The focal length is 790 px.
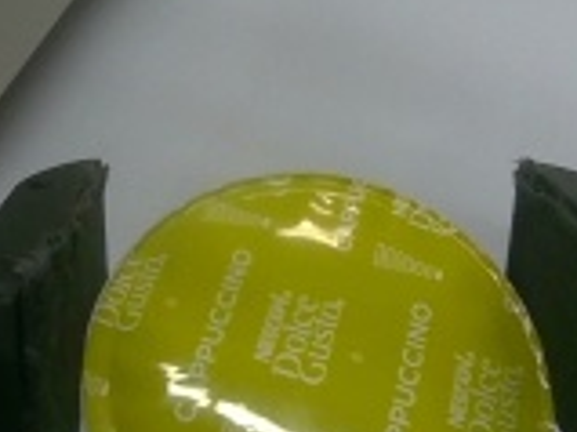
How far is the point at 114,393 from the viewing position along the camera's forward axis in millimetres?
86

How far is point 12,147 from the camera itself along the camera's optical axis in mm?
165

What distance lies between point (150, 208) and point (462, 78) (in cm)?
7.6

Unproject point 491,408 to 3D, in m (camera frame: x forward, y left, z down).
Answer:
(0.089, -0.022, 0.021)

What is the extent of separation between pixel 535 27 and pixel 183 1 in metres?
0.083

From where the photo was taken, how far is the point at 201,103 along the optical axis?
0.172 metres

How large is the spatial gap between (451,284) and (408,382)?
0.52 inches

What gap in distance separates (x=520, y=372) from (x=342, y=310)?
0.021 meters

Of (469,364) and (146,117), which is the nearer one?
(469,364)

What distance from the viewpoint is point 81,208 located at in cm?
8.8

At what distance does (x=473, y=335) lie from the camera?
0.302 feet

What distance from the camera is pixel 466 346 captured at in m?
0.091

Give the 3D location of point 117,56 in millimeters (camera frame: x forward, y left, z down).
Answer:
(177, 39, -37)

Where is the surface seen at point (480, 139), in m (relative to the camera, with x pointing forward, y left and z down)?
(0.172, -0.041, -0.017)

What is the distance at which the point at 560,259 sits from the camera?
9.1 centimetres

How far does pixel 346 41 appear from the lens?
0.182m

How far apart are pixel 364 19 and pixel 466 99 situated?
0.101ft

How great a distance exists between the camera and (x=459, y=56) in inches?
7.15

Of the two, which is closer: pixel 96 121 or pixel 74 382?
pixel 74 382

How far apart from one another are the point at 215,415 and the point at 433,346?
0.025 metres
